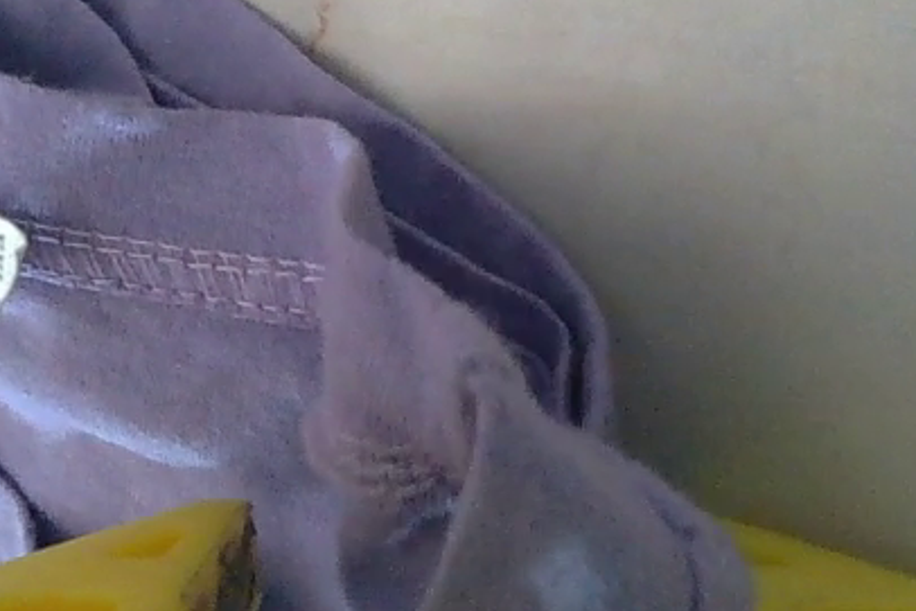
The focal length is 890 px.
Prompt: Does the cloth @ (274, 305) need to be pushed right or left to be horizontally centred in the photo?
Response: right

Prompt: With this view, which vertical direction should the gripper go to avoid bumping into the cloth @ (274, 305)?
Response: down

